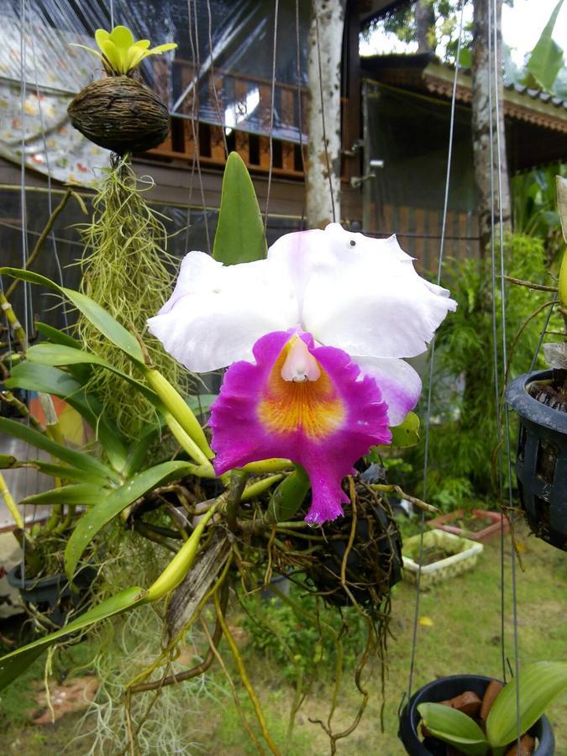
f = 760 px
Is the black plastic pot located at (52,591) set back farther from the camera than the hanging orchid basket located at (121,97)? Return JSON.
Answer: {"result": true}
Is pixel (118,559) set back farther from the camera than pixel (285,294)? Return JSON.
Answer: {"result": true}
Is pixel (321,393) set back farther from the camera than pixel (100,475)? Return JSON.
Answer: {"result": false}
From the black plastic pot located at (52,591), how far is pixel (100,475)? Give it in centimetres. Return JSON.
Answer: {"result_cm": 35.2}
